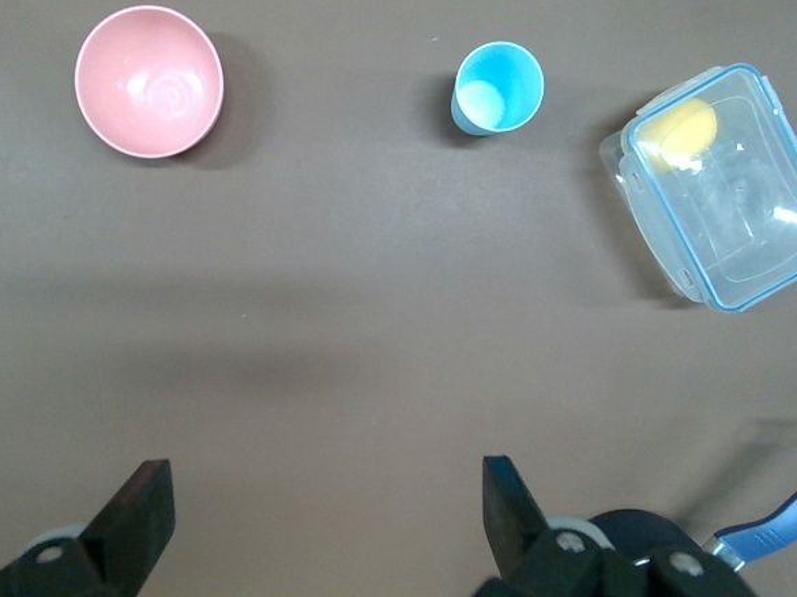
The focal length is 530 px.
Query: Relative to the hand, does the light-blue cup fall on the left or right?
Result: Right
Query: Find the depth of the light-blue cup. Roughly is fine.
Result: About 0.51 meters
